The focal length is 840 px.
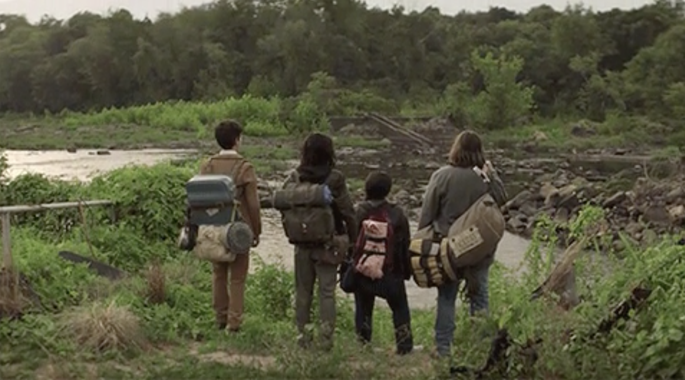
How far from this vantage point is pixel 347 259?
522 centimetres

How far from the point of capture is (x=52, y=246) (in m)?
6.88

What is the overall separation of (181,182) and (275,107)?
39.3m

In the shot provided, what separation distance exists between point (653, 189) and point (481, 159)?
15853 mm

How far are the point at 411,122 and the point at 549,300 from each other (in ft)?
123

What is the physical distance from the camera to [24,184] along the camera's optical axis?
27.7 ft

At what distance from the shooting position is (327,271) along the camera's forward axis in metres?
5.20

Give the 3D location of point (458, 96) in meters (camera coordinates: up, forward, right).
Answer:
(5.10, 46.19, 6.33)

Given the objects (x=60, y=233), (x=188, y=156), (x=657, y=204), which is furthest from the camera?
(x=188, y=156)

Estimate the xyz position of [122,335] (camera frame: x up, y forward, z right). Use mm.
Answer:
(-866, 5012, -1309)

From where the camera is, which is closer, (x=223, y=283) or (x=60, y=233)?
(x=223, y=283)

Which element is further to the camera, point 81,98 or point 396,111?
point 81,98

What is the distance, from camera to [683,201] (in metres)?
18.1

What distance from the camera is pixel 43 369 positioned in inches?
181

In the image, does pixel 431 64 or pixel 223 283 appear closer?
pixel 223 283

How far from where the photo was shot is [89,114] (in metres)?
59.2

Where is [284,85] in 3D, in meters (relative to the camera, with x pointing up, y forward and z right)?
(7.35, 59.03, -4.05)

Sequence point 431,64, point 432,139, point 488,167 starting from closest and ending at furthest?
point 488,167 < point 432,139 < point 431,64

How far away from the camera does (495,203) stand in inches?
196

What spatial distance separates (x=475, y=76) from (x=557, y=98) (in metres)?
5.25

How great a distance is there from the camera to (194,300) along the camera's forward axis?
20.7ft

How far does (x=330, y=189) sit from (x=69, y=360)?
70.0 inches

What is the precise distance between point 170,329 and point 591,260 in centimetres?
354
